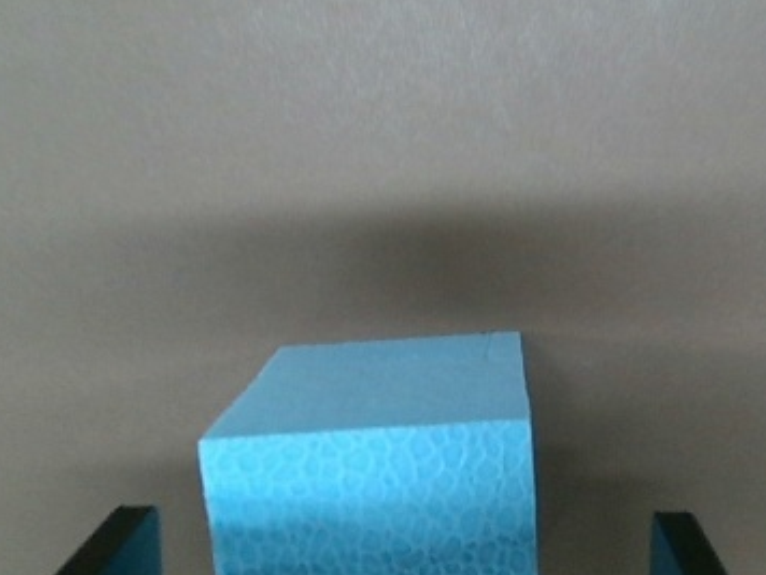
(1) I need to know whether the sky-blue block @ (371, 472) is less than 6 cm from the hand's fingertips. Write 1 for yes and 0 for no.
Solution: 1
